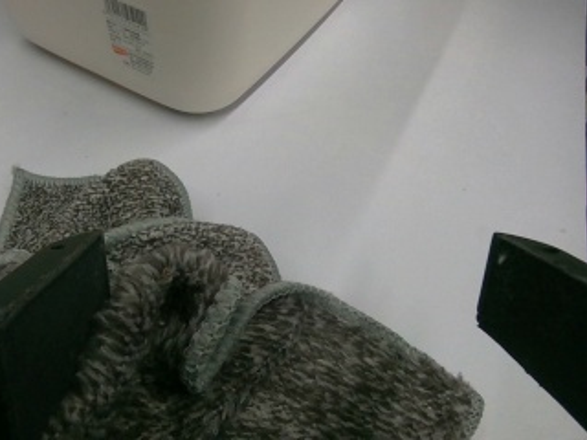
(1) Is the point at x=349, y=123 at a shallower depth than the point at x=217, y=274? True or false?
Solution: false
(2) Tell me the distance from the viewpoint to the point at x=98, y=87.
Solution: about 0.234 metres
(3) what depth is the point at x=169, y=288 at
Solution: about 0.104 metres
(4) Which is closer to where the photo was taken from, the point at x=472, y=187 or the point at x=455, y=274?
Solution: the point at x=455, y=274
